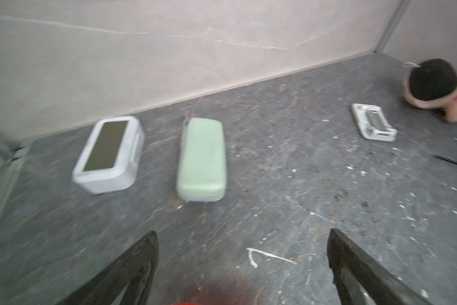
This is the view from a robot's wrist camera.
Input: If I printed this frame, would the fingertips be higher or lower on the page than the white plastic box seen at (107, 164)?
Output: In the frame, the fingertips appear lower than the white plastic box seen at (107, 164).
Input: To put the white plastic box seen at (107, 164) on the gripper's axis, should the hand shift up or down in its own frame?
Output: To aim directly at the white plastic box seen at (107, 164), the end effector must shift, in its own frame, down.
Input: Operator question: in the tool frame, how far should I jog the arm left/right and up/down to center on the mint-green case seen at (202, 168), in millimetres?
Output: To center the mint-green case seen at (202, 168) on the tool axis, the gripper moves 65 mm left and 69 mm down.
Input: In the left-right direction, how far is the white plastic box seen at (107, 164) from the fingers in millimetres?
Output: To be in line with the white plastic box seen at (107, 164), the fingertips should slide 220 mm left.
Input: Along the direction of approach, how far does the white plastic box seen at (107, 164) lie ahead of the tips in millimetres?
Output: Along the gripper's pointing direction, the white plastic box seen at (107, 164) lies ahead of the fingertips by 179 mm.
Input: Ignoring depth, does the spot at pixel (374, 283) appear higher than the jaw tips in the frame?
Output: No.
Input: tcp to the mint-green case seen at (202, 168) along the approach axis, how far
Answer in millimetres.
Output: Counting only the direction the gripper points, the mint-green case seen at (202, 168) is ahead of the jaw tips by 174 mm.
